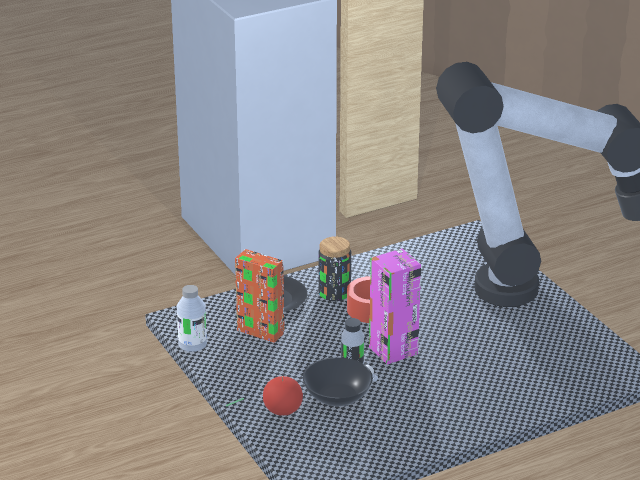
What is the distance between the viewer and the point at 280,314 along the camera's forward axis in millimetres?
3429

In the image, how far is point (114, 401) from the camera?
14.808 ft

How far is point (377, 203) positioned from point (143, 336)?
3.144ft

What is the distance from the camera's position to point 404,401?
3272 mm

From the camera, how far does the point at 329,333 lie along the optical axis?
3467 mm

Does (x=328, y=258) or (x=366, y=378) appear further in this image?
(x=328, y=258)

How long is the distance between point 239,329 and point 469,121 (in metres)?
0.627

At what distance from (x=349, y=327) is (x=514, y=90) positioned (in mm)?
563

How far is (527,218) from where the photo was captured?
209.32 inches

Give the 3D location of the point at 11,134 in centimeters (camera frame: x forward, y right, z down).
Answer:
(579.4, -103.4, -35.4)

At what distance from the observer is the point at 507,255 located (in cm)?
348.8

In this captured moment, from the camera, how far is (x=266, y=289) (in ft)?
11.094

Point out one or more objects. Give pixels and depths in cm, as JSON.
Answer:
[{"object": "bottle", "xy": [191, 320], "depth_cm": 337.4}]

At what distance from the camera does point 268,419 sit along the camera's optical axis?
3.224 metres

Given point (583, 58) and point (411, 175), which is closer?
point (411, 175)

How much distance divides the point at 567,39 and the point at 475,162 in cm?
251.7

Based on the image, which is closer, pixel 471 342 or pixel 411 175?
pixel 471 342

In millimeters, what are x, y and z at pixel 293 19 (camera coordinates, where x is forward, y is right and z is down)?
(4661, -71, -595)
